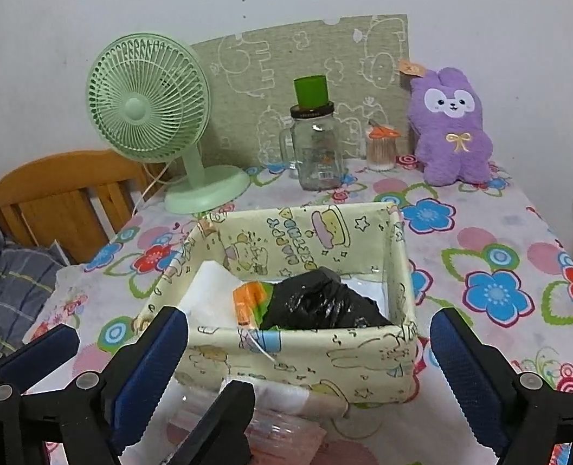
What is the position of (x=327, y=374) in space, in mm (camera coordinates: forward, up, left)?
(216, -99, -27)

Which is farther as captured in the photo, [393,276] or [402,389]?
[393,276]

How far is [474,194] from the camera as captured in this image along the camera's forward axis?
18.30 inches

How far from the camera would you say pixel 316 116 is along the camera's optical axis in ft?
1.599

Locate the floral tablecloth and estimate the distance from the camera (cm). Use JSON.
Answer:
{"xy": [490, 288], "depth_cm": 30.5}

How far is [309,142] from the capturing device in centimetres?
51.2

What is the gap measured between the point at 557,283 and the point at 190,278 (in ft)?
1.278

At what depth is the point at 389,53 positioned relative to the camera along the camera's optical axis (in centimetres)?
53.5

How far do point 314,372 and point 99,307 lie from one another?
33.0 centimetres

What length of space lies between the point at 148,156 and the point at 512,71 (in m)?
0.699

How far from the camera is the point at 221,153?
2.343 feet

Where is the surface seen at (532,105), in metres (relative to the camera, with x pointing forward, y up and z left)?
(0.514, 0.260, -0.505)

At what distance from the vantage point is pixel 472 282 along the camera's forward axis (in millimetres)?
319

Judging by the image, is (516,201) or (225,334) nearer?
(225,334)

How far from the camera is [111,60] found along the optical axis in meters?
0.402

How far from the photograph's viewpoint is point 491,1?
42.4cm

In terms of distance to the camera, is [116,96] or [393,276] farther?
[116,96]

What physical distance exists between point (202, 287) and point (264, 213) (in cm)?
9.6
